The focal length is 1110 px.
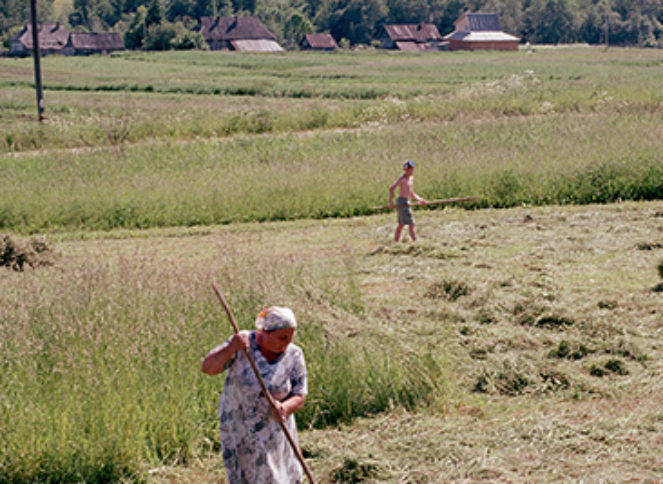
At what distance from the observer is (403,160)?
24.8m

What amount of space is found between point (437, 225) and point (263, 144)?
10.4 metres

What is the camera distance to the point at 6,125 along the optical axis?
41.6 metres

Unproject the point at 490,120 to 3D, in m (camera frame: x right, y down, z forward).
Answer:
(4.89, -3.74, 34.05)

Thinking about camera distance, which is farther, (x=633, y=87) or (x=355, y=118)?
(x=633, y=87)

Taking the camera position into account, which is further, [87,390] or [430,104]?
[430,104]

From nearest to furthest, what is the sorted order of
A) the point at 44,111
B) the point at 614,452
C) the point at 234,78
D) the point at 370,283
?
the point at 614,452, the point at 370,283, the point at 44,111, the point at 234,78

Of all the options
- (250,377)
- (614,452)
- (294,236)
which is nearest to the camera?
(250,377)

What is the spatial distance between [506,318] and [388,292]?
7.06ft

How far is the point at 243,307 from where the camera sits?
1108 cm

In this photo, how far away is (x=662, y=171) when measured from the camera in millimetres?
23587

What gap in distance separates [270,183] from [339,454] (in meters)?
14.7

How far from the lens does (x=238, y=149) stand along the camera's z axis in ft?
92.7

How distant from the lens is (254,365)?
22.6 ft

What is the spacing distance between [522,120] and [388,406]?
24445 millimetres

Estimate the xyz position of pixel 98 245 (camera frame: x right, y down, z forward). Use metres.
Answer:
(-4.01, 0.05, 19.42)

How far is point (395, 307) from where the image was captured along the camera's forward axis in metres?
13.3

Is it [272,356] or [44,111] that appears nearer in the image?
[272,356]

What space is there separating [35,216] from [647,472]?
15679 millimetres

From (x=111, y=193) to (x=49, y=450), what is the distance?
47.6 ft

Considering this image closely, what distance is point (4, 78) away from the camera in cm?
7595

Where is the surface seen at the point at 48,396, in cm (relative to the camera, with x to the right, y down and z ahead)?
(-223, 120, 899)

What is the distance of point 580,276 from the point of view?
15102 mm
